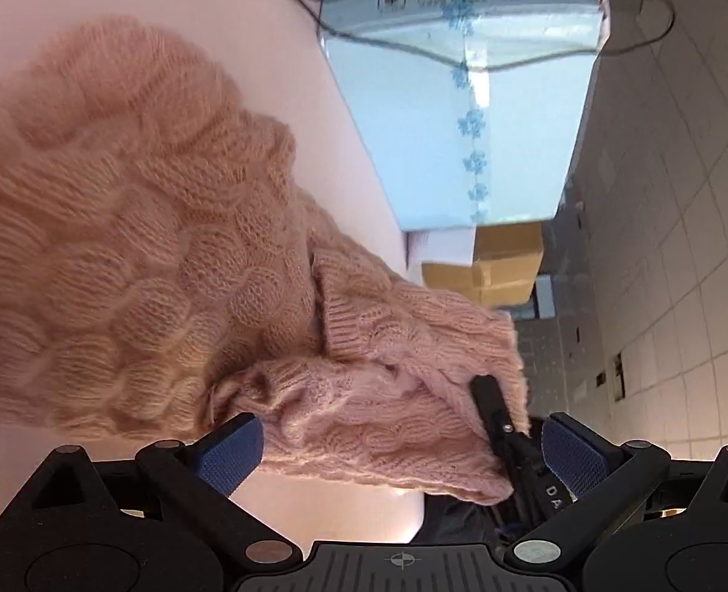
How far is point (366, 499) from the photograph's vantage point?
1.423ft

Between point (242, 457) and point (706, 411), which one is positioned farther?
point (706, 411)

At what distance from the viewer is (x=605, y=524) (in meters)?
0.062

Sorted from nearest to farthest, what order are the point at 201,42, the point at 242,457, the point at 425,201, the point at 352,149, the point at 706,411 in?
the point at 242,457, the point at 201,42, the point at 352,149, the point at 425,201, the point at 706,411

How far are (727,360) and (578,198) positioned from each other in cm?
348.2

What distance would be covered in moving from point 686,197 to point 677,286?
2.570ft

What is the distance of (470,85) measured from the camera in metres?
0.443

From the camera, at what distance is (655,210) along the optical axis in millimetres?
3458

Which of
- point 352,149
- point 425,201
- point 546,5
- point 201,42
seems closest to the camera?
point 201,42

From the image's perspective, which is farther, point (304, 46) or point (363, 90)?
point (363, 90)

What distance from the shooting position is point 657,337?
3.594m

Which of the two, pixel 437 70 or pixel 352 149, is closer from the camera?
pixel 437 70

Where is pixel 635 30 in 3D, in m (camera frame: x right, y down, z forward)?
(2.366, -2.423, 3.051)

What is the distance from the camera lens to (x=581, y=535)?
0.061 meters

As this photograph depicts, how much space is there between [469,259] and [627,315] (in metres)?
4.462

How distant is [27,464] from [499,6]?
1.483ft

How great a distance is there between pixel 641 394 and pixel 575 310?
1.685 meters

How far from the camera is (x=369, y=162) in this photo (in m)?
0.589

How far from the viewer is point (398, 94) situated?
1.516 ft

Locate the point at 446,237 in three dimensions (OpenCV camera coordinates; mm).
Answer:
(145, -105, 799)

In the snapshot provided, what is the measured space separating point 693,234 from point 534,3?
342.7cm

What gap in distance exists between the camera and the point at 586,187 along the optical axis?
5137 millimetres

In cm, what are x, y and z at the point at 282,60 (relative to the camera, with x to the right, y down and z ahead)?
(-6.4, -17.6, 30.8)
